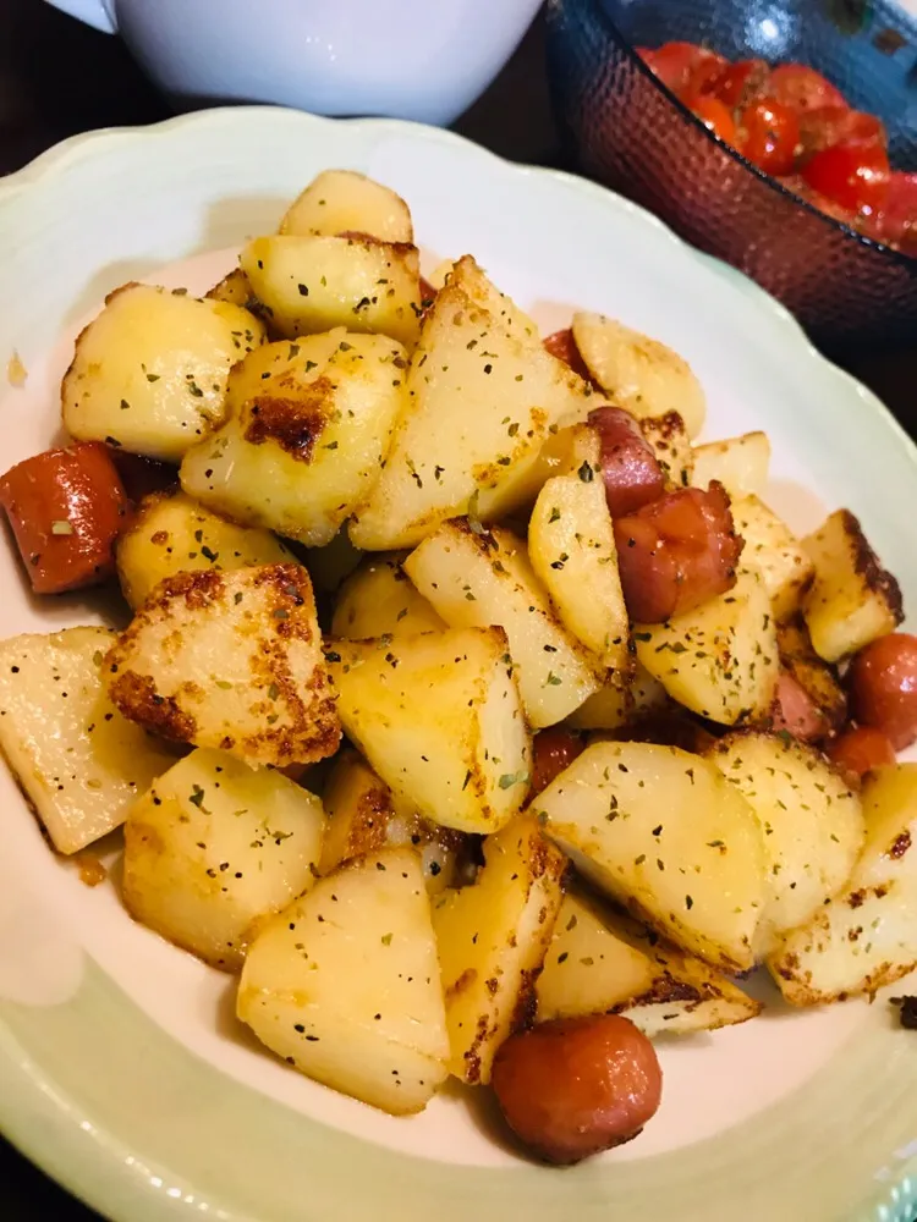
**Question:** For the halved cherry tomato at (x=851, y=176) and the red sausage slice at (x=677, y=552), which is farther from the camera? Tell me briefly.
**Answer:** Probably the halved cherry tomato.

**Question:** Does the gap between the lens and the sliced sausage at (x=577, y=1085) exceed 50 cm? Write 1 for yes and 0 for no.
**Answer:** 0

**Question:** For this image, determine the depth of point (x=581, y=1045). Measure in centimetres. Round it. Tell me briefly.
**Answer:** Looks like 24 cm.

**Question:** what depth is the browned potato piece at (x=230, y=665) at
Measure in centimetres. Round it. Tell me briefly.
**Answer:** Estimated at 24 cm.

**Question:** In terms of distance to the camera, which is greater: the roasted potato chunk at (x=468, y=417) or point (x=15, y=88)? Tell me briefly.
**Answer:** My answer is point (x=15, y=88).

